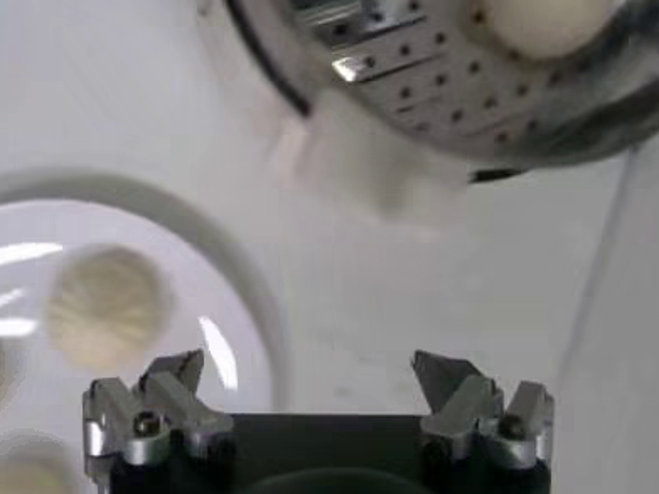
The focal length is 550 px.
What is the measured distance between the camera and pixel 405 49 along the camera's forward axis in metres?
0.32

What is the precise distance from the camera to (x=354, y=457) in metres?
0.14

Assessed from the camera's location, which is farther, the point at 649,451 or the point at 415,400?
the point at 649,451

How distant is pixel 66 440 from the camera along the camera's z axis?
406 mm

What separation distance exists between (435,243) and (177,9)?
0.954ft

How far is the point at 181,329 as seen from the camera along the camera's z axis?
0.42m

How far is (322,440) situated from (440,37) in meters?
0.26

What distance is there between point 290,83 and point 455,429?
0.19 metres

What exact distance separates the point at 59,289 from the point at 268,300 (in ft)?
0.53

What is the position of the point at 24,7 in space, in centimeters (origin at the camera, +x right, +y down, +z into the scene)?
(-22.8, -17.9, 38.7)

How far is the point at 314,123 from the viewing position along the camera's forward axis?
10.15 inches

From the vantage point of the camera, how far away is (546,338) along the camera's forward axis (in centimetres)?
53.2

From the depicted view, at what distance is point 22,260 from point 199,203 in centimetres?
13.7

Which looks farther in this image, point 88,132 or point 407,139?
point 88,132

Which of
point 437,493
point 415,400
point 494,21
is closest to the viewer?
point 437,493

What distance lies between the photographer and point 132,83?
0.41 metres

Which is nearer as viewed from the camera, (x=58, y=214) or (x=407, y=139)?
(x=407, y=139)

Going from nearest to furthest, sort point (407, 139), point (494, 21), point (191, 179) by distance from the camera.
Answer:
point (407, 139) < point (494, 21) < point (191, 179)

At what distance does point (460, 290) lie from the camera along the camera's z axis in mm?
505

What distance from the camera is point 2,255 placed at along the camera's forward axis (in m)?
0.38

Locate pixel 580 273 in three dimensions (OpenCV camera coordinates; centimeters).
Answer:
(23.5, 2.5, 54.1)

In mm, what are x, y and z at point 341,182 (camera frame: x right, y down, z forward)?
(5, -31, 263)

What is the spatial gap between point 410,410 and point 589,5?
33.9cm
